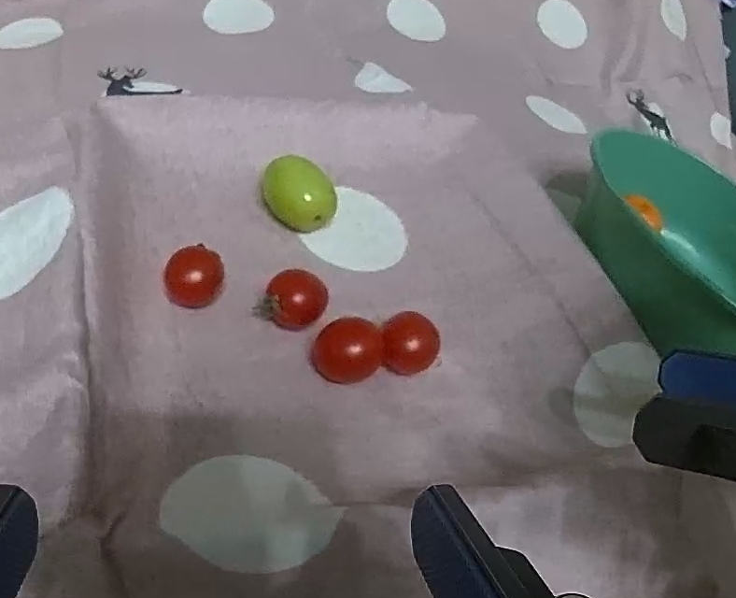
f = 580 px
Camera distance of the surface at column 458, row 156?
The depth is 0.394 meters.
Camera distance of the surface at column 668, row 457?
The depth is 0.144 meters.
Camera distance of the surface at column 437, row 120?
The depth is 0.403 meters.
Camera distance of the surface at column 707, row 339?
The depth is 0.277 meters.
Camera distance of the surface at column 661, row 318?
The depth is 0.292 meters.
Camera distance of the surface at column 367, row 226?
The depth is 0.339 meters.
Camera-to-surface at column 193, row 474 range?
It's about 0.201 meters away.
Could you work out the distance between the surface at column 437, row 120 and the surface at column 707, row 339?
Roughly 0.235 meters.
